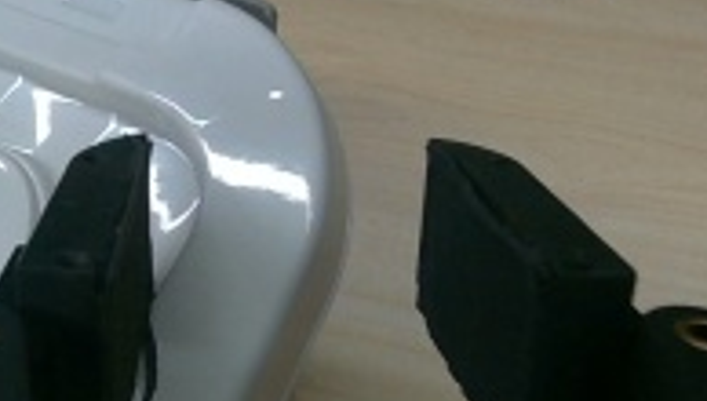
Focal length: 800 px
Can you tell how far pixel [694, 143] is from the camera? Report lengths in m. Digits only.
0.26
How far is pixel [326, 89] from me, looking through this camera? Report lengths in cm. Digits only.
28
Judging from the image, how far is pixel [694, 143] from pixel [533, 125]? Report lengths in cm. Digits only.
5
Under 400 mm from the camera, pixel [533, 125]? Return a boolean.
True
